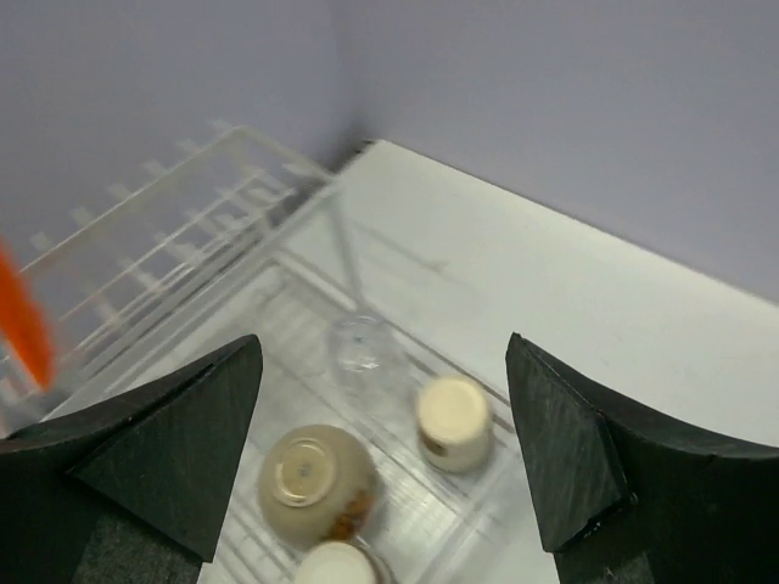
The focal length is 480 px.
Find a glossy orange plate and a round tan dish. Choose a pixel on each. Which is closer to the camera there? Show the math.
Glossy orange plate: pixel (22, 325), depth ≈ 30.1 cm
Round tan dish: pixel (318, 475), depth ≈ 41.5 cm
Comparison: 30.1 < 41.5
Answer: glossy orange plate
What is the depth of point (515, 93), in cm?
59.1
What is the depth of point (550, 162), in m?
0.635
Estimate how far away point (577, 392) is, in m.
0.097
